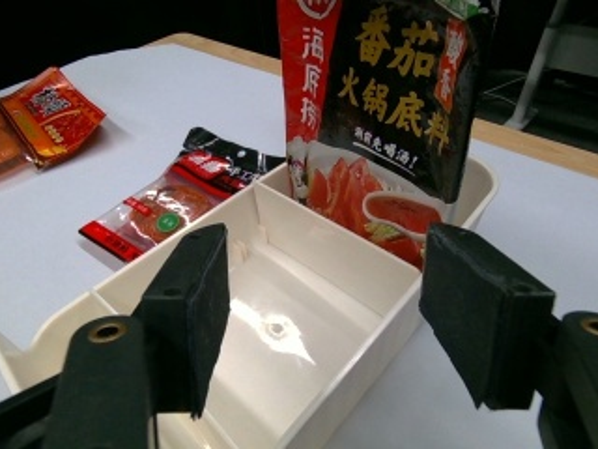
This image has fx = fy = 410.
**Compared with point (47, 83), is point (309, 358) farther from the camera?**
No.

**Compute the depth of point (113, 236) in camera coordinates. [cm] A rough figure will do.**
31 centimetres.

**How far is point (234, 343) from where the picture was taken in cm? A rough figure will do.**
25 centimetres.

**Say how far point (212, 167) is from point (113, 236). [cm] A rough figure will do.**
11 centimetres.

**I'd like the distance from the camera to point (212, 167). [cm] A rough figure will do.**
37 centimetres.

